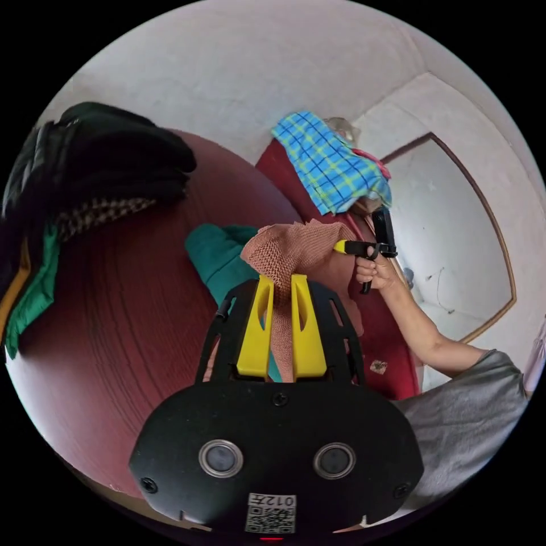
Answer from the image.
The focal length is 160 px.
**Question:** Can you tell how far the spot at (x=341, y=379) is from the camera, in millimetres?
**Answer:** 57 mm

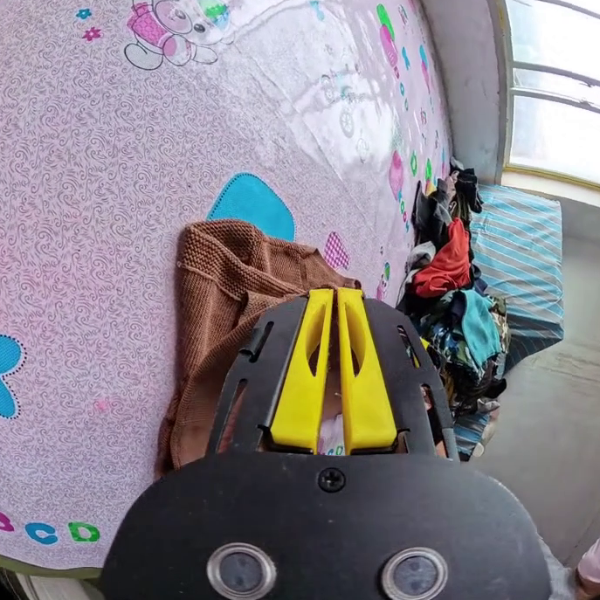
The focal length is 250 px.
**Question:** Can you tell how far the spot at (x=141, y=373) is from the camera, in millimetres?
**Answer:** 204 mm

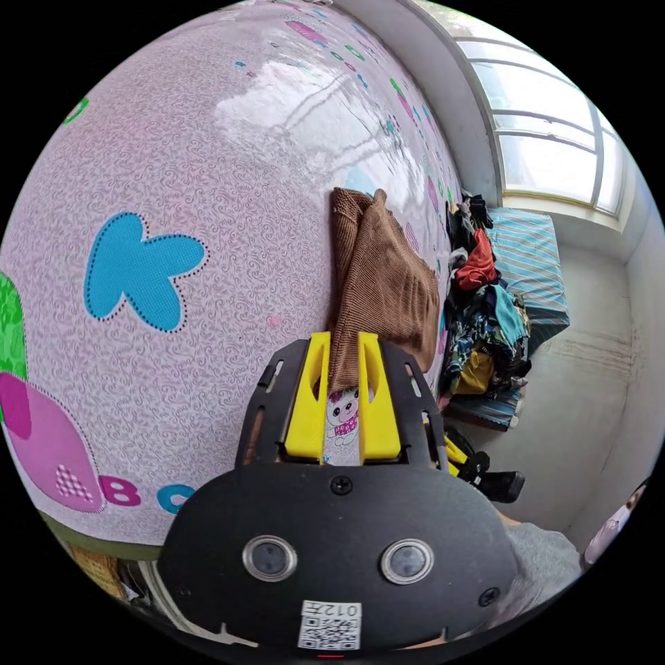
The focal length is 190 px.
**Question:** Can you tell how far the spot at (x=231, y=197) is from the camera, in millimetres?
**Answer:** 127 mm

